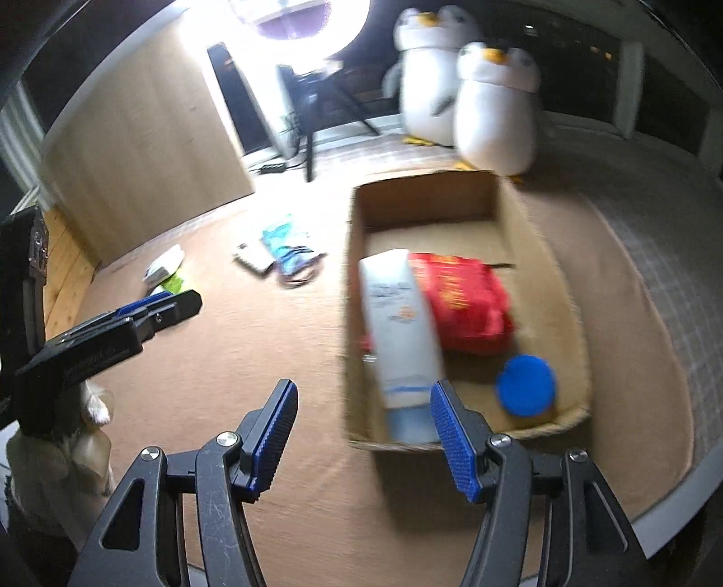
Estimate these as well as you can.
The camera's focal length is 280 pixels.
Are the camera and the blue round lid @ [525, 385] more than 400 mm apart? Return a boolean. False
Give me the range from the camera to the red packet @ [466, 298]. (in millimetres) About 203 mm.
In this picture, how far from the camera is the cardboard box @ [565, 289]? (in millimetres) About 174 mm.
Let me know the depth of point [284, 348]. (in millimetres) About 277 mm.
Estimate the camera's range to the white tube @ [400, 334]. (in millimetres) About 193 mm.
